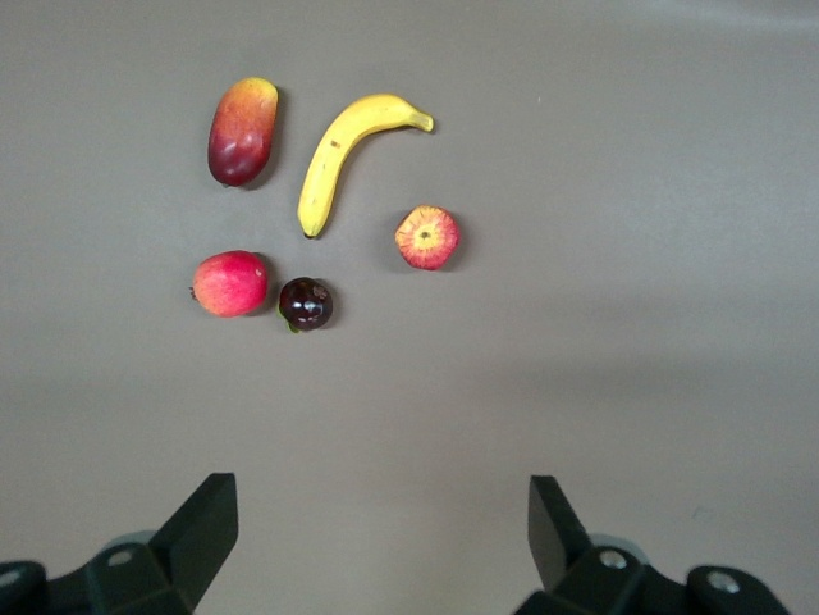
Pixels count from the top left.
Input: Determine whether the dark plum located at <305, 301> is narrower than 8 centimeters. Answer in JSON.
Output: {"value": true}
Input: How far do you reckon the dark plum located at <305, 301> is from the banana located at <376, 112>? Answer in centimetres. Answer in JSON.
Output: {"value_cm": 22.2}
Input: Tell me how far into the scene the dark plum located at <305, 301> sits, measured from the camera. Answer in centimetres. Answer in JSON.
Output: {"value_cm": 54.9}
